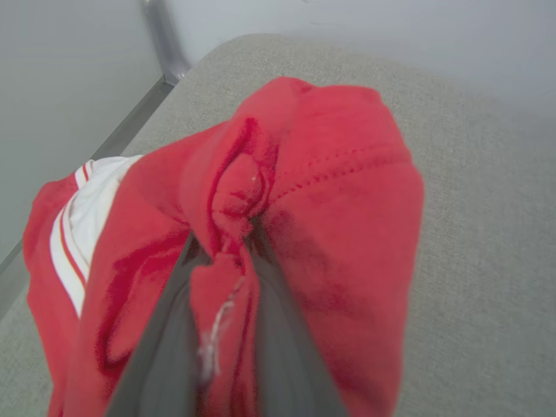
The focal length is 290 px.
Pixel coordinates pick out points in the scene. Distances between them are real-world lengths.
**Point (488,18) is how far from point (492,106)?**
163 millimetres

**Of the two, point (398,107) and point (505,369), which one is farther back?**
point (398,107)

**Between point (488,18) and point (421,153), which is nearer the lens?**
point (421,153)

**So how far away from us is point (492,106) in this picture?**
279 millimetres

**Find which of point (292,56) and point (452,223) lies farther from the camera.**
point (292,56)

**I'd like to know the distance between point (292,56) and point (505,369).**
302 millimetres

